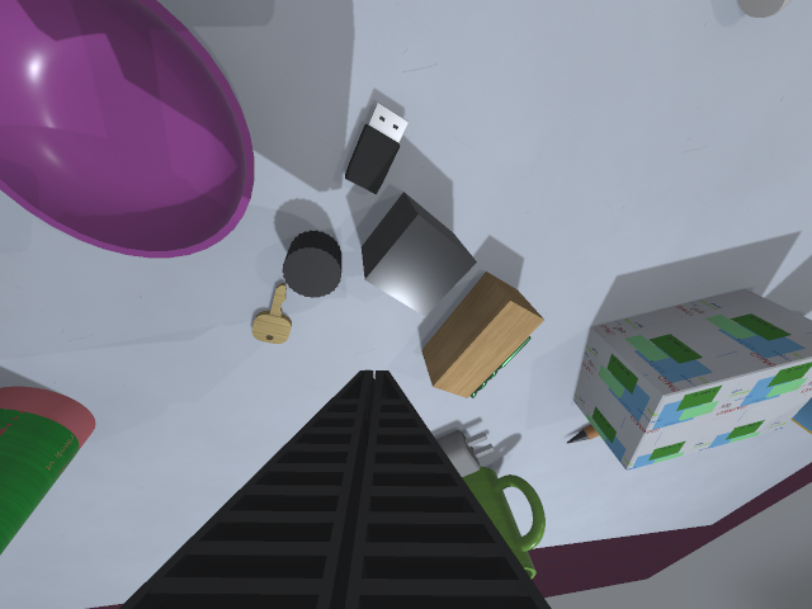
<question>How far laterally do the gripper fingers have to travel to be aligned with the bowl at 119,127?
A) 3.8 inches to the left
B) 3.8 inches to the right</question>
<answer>A)</answer>
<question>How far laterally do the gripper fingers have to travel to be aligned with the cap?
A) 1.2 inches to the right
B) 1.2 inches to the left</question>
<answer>B)</answer>
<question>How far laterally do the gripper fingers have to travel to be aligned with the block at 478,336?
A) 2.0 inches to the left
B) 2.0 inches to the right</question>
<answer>B)</answer>
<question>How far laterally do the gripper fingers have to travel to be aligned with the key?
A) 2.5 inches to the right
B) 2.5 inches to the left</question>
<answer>B)</answer>
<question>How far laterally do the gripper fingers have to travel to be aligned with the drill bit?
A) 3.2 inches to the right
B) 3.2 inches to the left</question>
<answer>A)</answer>
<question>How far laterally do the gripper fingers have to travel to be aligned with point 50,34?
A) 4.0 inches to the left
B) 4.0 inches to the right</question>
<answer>A)</answer>
